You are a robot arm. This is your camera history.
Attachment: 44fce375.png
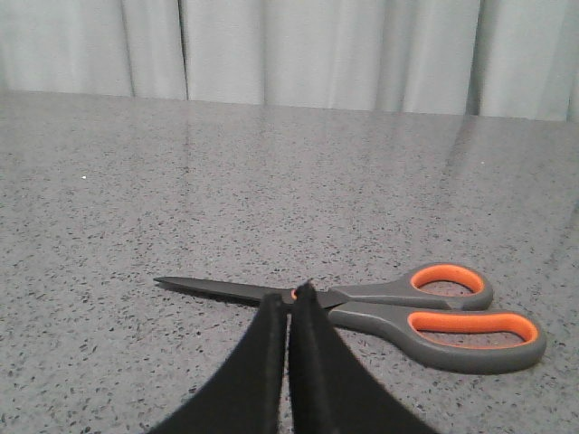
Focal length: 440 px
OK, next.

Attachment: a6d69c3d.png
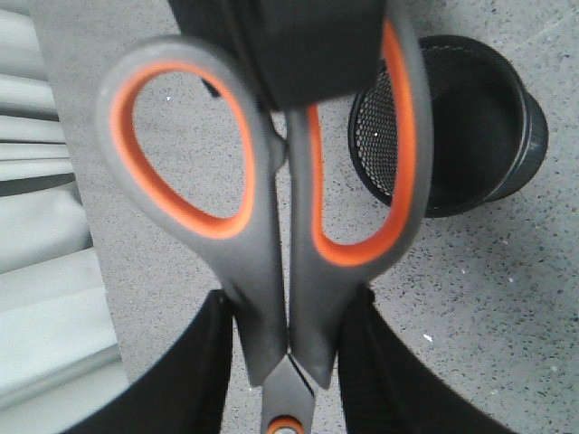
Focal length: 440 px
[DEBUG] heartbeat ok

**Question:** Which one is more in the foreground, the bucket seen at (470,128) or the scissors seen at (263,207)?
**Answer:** The scissors

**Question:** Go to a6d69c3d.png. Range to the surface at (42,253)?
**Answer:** Around 0.566 m

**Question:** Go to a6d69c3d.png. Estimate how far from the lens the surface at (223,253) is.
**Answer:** Around 0.099 m

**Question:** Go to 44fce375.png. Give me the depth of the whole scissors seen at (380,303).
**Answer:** Around 0.239 m

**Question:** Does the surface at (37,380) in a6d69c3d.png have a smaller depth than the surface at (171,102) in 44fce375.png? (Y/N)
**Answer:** Y

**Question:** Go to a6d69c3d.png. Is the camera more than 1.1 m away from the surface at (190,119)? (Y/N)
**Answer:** N

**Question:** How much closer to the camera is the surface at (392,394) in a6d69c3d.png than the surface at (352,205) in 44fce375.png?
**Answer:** 0.286 m

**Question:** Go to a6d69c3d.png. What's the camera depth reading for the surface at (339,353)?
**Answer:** Around 0.107 m

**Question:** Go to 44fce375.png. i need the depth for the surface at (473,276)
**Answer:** Around 0.262 m

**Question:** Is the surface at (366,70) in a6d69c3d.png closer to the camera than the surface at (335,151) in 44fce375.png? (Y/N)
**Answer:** Y

